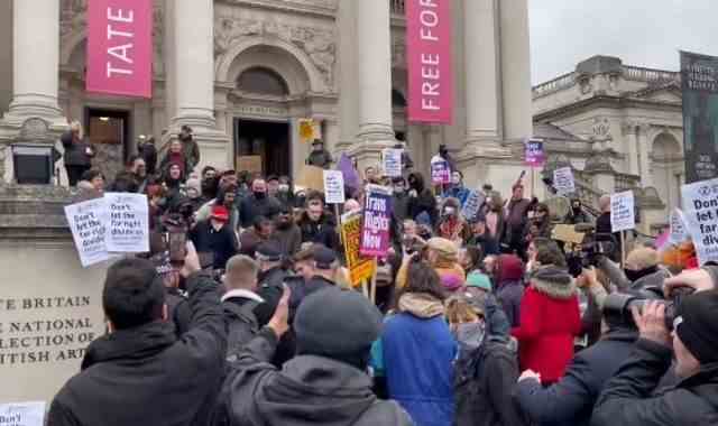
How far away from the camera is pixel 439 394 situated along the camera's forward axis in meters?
5.11

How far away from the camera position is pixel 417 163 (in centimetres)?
2728

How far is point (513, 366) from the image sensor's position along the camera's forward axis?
509 centimetres

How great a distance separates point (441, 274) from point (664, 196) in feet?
138

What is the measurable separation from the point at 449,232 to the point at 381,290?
488 centimetres

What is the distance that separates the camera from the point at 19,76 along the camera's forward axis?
18.8 metres

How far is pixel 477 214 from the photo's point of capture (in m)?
15.4

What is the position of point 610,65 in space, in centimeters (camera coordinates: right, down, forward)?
(1315, -771, 4678)

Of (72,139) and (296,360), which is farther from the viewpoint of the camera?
(72,139)

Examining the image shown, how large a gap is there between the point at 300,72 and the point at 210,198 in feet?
42.1

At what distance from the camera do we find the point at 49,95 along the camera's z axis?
19.0m

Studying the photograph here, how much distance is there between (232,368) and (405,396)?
5.94ft

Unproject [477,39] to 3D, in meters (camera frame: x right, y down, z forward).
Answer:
(3.37, -4.94, 25.53)

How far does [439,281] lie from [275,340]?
5.50 ft

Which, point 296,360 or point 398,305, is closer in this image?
point 296,360

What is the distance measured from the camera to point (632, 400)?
332cm

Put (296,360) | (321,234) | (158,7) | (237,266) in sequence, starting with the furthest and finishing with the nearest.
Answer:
(158,7), (321,234), (237,266), (296,360)

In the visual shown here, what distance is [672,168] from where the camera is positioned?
4634cm

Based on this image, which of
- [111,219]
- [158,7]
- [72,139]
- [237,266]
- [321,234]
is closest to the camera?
[237,266]

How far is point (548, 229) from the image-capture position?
14094 millimetres

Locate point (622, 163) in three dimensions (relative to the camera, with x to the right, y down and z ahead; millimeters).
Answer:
(13117, -2489, 44656)

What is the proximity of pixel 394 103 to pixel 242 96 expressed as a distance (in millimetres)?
5214

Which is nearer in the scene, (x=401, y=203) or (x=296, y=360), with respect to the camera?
(x=296, y=360)
